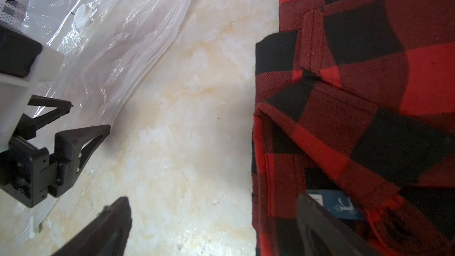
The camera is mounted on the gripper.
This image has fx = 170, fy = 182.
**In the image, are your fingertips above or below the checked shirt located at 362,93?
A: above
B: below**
B

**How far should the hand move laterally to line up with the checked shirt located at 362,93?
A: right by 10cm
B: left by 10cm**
A

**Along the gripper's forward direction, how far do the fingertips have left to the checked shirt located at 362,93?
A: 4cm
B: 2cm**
A

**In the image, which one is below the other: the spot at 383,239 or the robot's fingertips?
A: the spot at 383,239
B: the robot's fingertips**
A

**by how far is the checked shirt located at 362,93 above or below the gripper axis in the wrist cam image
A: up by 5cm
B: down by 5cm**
A

